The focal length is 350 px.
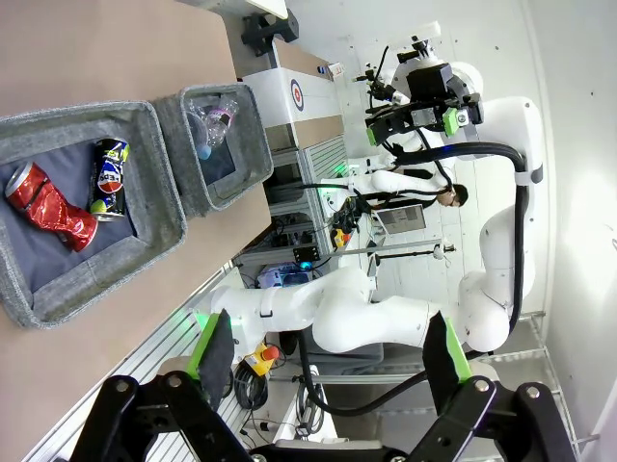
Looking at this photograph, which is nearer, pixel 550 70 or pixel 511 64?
pixel 550 70

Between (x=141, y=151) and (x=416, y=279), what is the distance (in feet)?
12.21

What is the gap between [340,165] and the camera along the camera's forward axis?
2521 mm

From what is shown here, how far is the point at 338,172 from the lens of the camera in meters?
2.40

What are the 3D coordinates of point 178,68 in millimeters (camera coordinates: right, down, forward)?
(-272, -341, 626)

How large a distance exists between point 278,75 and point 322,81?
845 mm

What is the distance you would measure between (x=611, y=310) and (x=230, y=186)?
297.4cm

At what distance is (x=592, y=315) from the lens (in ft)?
7.74

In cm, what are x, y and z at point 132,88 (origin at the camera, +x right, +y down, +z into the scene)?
(-30.6, -25.2, 50.7)

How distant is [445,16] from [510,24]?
0.70 m

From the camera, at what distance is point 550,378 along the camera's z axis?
3.00 metres

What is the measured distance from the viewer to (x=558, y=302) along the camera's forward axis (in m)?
3.10

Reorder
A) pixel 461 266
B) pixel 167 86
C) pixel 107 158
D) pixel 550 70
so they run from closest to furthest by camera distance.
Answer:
pixel 107 158
pixel 167 86
pixel 550 70
pixel 461 266

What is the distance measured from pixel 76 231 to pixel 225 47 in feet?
2.17

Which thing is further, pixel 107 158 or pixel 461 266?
pixel 461 266

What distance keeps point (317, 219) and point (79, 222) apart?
5.324ft

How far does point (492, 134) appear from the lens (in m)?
0.51

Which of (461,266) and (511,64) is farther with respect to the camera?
(461,266)

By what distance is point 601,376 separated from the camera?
6.824ft

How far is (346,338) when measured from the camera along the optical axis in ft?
2.36

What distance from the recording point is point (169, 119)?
1.719 feet

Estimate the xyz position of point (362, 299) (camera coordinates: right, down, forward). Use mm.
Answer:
(110, 143, 767)

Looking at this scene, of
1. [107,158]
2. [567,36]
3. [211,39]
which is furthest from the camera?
[567,36]
